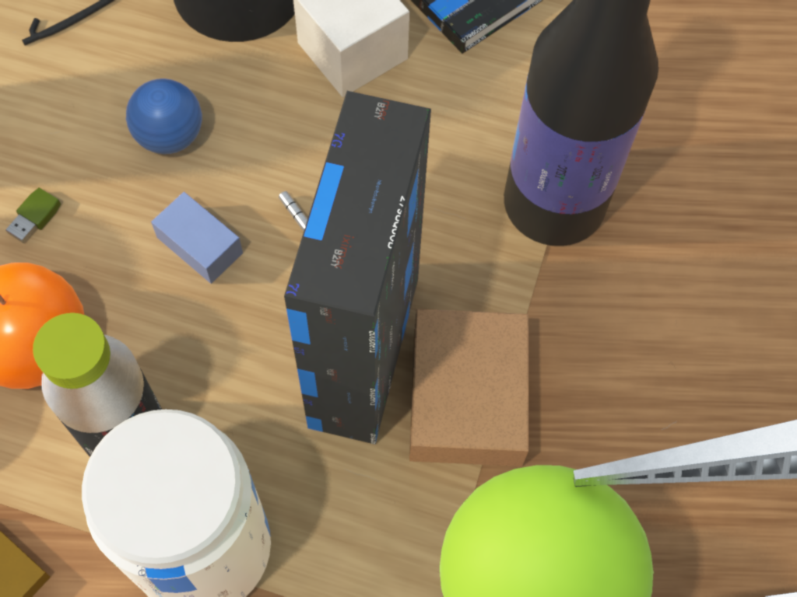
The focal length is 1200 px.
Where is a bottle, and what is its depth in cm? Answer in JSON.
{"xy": [89, 378], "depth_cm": 51.0}
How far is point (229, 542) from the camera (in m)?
0.502
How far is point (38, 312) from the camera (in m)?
0.598
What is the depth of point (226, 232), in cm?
65.8
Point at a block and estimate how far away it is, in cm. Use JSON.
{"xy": [197, 237], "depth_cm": 65.6}
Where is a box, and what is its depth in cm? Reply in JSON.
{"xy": [470, 388], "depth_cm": 61.4}
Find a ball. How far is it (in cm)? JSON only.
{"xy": [163, 116], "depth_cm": 66.5}
